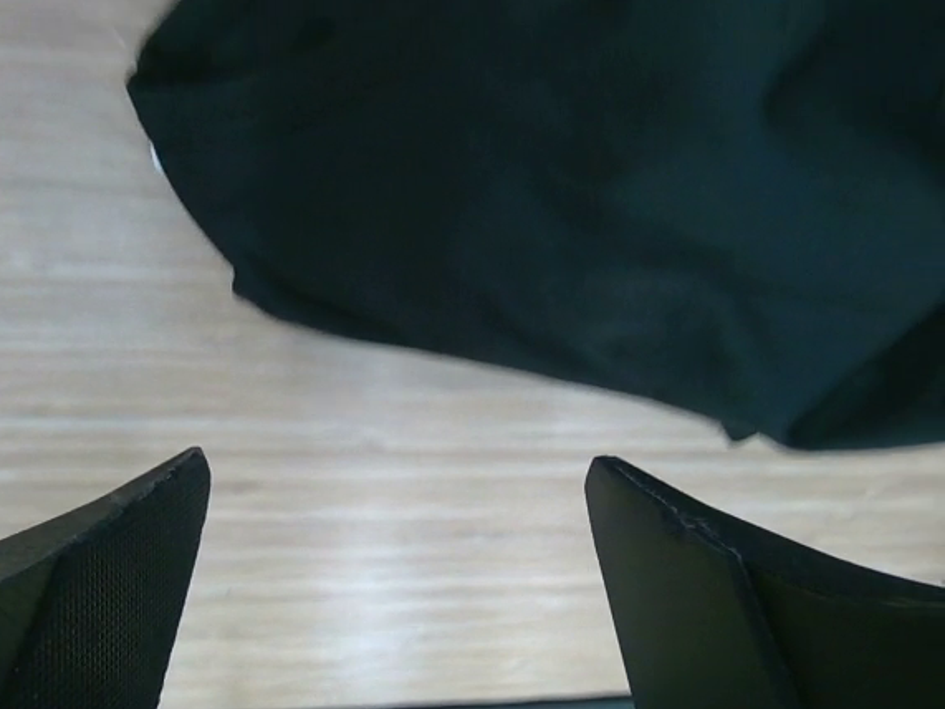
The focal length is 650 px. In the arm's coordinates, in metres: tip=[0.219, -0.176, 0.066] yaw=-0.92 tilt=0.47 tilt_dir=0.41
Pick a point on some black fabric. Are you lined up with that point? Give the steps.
Black fabric: at (671, 197)
Going straight down, the gripper lands at: (381, 374)
Offset right in the image ≈ 0.070 m
Offset up in the image ≈ 0.056 m
Image right, in the arm's axes = (cos(yaw), sin(yaw)) = (cos(-0.92), sin(-0.92)) = (0.606, -0.796)
Image up, in the arm's axes = (-sin(yaw), cos(yaw)) = (0.796, 0.606)
Move = offset right × image right + offset up × image up = 0.070 × (0.606, -0.796) + 0.056 × (0.796, 0.606) = (0.087, -0.022) m
Target = tip + move = (0.219, -0.176) + (0.087, -0.022) = (0.306, -0.198) m
Distance to move = √(0.087² + (-0.022)²) = 0.090 m
Lined up (within 0.02 m)? 0.090 ≥ 0.02, so no
